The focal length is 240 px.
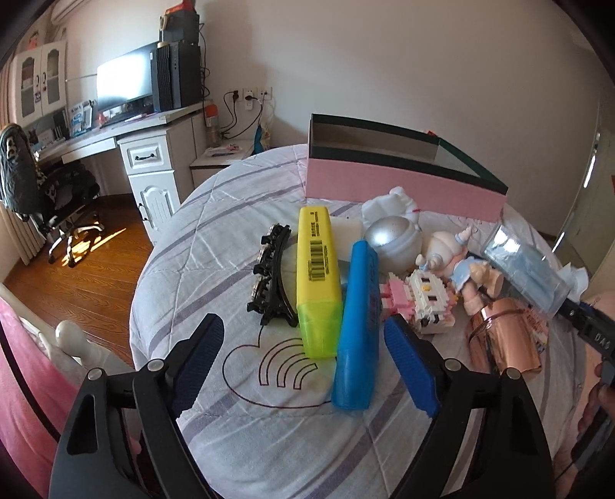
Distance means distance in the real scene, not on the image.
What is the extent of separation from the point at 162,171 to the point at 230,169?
0.84 metres

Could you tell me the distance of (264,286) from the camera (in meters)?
0.14

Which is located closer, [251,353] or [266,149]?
[251,353]

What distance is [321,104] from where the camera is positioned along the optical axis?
3.859 ft

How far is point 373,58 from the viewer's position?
0.96 meters

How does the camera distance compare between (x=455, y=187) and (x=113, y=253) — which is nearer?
(x=455, y=187)

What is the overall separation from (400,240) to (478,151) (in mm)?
1811

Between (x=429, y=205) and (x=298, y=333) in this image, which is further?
(x=429, y=205)

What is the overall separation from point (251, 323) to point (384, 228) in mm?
109

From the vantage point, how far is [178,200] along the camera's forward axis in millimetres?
1010

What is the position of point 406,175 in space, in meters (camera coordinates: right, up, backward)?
(0.113, 0.084, -0.231)

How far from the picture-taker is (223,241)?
0.19m

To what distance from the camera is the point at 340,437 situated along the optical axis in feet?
0.28

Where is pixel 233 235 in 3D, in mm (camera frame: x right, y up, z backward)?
(-57, 14, -192)

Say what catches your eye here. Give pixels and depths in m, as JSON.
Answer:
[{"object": "desk", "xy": [125, 130], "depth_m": 0.741}, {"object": "doll", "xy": [457, 261], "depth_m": 0.147}, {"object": "yellow highlighter", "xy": [317, 278], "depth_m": 0.133}, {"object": "black hair clip", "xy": [271, 276], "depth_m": 0.151}, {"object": "blue highlighter", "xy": [358, 330], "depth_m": 0.110}, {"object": "silver ball", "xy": [390, 237], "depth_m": 0.155}]

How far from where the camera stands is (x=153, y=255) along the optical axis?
175 mm

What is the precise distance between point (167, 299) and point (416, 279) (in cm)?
16.6

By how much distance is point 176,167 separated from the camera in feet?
3.04
